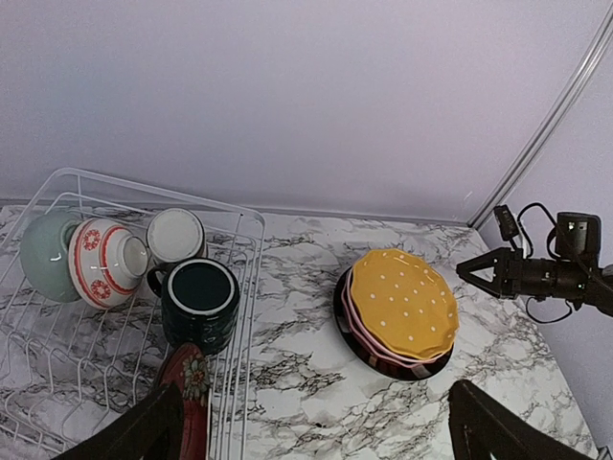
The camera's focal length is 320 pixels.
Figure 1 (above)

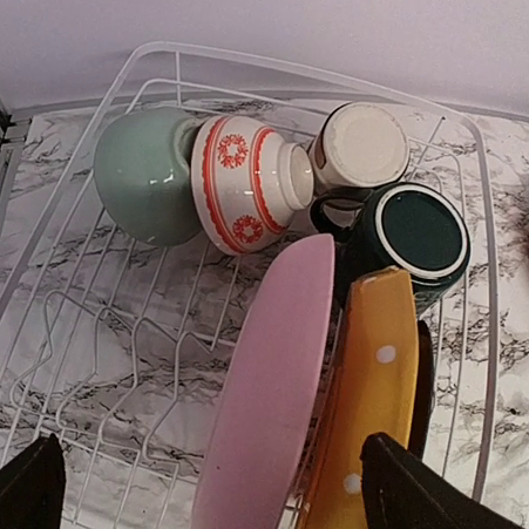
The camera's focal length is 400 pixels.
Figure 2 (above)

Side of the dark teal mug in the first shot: left.
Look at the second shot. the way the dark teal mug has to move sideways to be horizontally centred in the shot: left.
